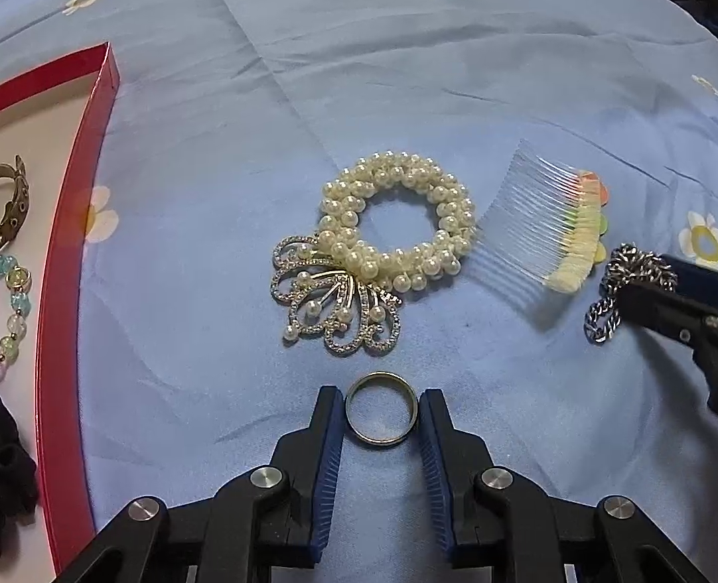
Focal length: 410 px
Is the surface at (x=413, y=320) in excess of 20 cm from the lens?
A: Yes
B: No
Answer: B
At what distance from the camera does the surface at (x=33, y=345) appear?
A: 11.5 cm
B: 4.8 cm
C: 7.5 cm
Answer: A
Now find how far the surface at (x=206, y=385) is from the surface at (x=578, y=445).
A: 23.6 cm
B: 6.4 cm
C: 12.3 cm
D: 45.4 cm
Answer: C
